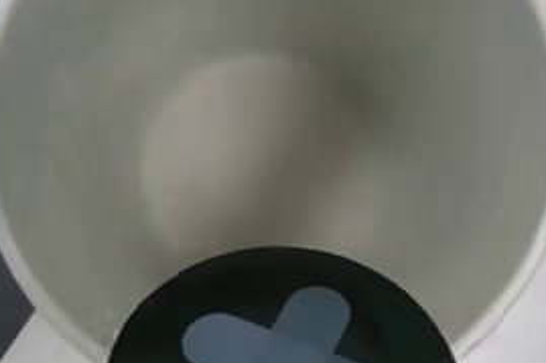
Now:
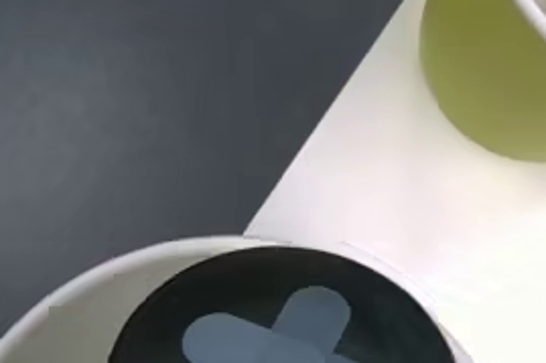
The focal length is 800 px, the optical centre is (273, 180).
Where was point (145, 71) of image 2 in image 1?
out of view
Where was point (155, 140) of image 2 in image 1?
hidden
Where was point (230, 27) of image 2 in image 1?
out of view
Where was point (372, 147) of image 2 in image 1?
out of view
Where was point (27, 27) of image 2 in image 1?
out of view
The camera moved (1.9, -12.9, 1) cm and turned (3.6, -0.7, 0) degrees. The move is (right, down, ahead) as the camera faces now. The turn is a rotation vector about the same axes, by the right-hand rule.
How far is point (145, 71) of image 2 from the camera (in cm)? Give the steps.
In image 1: out of view, so can't triangulate
Estimated depth ≈ 130.0 cm
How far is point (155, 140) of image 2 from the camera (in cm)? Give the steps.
In image 1: hidden, so can't triangulate
Estimated depth ≈ 127.9 cm
